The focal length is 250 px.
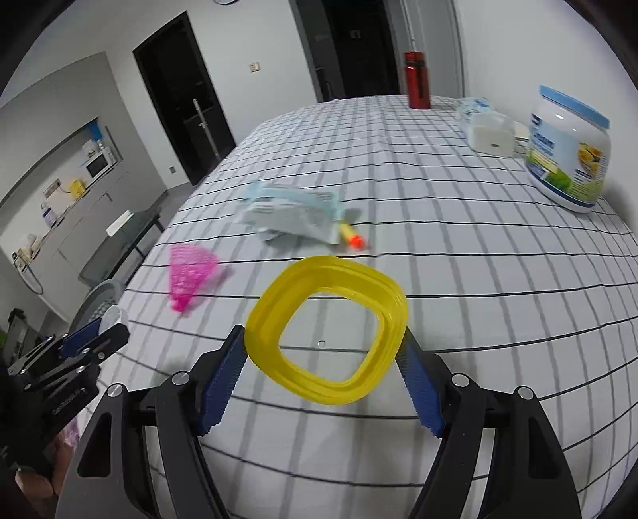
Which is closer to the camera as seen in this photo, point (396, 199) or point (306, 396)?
point (306, 396)

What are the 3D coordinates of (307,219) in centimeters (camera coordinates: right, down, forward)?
(-1.2, -5.0, 23.2)

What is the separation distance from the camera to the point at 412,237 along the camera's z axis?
0.227 meters

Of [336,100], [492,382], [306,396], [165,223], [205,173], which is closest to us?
[306,396]

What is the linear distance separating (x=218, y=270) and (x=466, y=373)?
25.9 centimetres

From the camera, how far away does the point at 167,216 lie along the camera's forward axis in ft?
7.174

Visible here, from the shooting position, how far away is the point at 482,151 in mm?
325

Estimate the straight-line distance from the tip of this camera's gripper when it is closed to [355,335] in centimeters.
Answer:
5.4

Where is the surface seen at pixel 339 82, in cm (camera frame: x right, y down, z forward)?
(25.6, -248.4, 249.8)

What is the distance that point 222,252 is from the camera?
0.280 metres

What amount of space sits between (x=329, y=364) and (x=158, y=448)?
17.1 centimetres

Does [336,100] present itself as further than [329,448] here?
Yes

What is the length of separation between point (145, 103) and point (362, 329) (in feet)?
10.363

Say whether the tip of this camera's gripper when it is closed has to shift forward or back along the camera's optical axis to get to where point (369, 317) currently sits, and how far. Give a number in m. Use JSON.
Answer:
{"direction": "forward", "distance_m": 0.054}

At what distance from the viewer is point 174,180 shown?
256.7 centimetres

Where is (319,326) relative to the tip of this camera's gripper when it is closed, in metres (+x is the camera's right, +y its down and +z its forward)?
(-0.002, 0.006, 0.059)

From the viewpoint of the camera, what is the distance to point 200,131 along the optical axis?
98.23 inches

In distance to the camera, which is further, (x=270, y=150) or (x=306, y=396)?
(x=270, y=150)

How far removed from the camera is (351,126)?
19.76 inches

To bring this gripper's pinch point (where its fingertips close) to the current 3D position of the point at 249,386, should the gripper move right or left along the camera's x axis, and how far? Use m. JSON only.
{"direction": "left", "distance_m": 0.055}

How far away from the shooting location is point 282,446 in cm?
13.1

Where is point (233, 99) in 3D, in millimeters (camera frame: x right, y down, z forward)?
(-814, -1609, 1769)

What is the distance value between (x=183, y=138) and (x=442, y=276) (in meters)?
3.136

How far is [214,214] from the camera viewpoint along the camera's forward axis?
0.350 m

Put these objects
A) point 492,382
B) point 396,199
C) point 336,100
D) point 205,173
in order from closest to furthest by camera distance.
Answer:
point 492,382
point 396,199
point 336,100
point 205,173

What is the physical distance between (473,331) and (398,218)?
0.143m

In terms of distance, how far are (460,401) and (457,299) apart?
132 millimetres
